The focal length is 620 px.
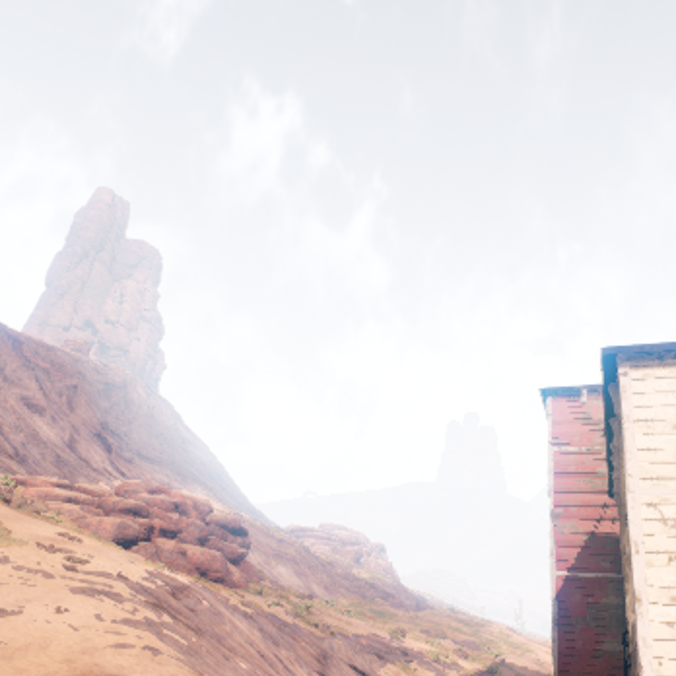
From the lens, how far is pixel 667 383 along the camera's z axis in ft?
28.1

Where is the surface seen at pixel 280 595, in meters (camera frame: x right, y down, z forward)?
(-3.04, 14.30, 33.73)

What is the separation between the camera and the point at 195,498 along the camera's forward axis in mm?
38934

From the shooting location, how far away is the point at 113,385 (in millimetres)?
72677

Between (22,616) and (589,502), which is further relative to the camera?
(589,502)

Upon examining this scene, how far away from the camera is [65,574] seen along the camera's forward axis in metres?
16.7

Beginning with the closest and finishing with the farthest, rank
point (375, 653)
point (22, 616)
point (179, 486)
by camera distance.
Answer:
point (22, 616), point (375, 653), point (179, 486)

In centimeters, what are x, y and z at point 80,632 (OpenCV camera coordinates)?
(-540, 632, 1343)

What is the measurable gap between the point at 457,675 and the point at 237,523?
1561 cm

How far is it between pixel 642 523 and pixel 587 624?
11618 mm

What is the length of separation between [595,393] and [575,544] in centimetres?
511

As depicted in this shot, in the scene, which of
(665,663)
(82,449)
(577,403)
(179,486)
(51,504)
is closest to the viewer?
(665,663)

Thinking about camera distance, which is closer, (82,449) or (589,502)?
(589,502)

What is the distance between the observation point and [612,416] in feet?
37.1

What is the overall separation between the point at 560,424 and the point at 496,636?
41.8 metres

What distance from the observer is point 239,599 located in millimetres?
25535

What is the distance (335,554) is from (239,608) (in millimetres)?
43877

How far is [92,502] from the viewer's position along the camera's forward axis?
29815 millimetres

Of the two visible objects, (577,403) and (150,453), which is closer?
(577,403)

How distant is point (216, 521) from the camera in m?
36.9

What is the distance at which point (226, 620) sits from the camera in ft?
66.1

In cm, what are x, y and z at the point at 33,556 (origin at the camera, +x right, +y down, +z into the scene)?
(-811, 600, 1737)

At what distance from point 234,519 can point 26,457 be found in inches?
517
